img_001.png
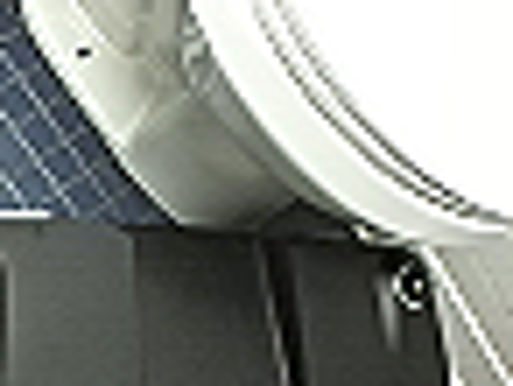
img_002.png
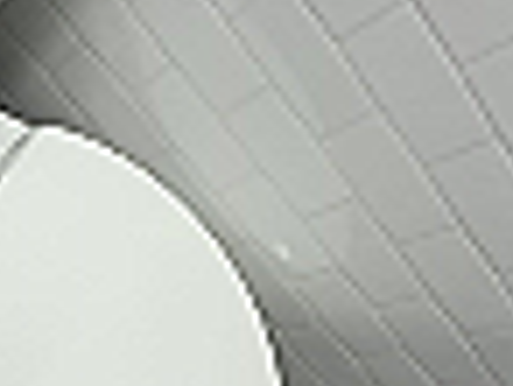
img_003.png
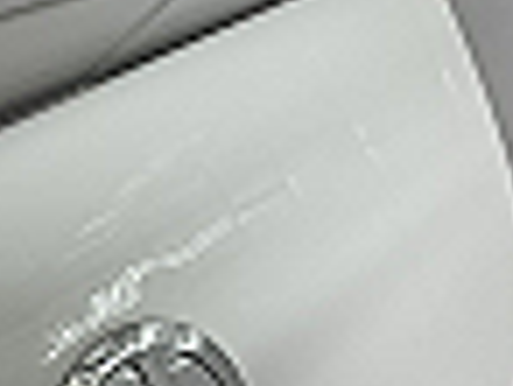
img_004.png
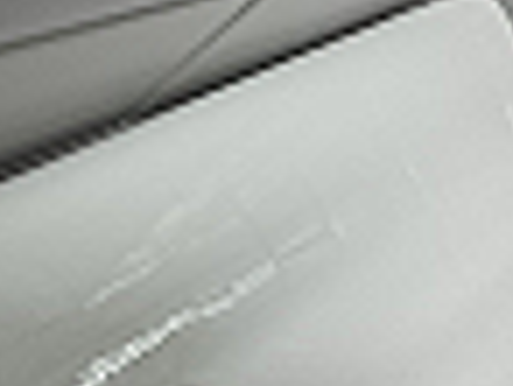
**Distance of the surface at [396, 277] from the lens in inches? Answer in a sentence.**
The surface at [396, 277] appears at a camera distance of 8.4 inches.

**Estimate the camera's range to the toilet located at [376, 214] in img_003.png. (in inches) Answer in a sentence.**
Along the camera's viewing axis, the toilet located at [376, 214] in img_003.png is 9.3 inches out.

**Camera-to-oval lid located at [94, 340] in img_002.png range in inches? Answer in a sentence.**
The estimated depth of the oval lid located at [94, 340] in img_002.png from the camera is 23.6 inches.

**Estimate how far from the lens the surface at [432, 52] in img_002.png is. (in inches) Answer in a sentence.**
The distance between the lens and the surface at [432, 52] in img_002.png is 22.3 inches.

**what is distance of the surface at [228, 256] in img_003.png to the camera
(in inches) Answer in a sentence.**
The surface at [228, 256] in img_003.png is at a depth of 7.8 inches.

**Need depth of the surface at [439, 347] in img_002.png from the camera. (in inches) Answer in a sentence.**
The depth of the surface at [439, 347] in img_002.png is 30.3 inches.

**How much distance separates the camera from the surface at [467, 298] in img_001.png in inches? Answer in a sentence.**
The image puts the surface at [467, 298] in img_001.png at a depth of 45.1 inches.

